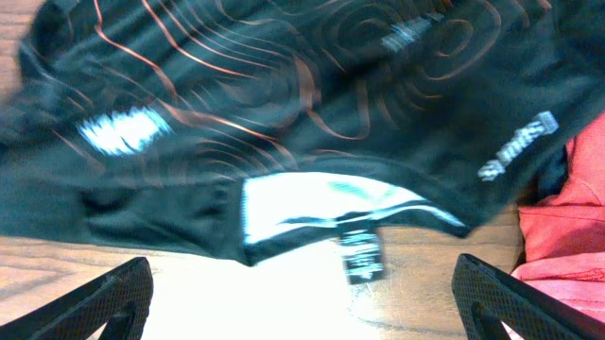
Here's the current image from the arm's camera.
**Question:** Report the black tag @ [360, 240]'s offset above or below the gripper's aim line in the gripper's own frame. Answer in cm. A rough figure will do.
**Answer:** Down 8 centimetres.

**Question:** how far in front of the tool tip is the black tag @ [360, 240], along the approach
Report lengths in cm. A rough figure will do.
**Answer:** About 13 centimetres.

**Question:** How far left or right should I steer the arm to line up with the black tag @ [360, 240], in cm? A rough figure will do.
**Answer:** Right 5 centimetres.

